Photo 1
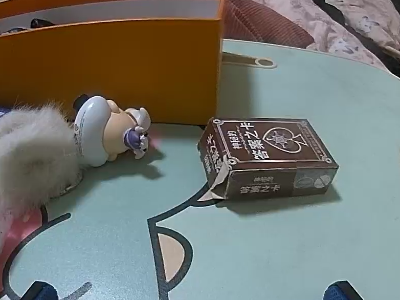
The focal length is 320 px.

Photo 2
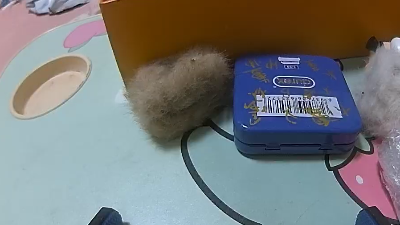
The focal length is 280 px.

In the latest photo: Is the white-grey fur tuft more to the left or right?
right

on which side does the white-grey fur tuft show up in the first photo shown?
left

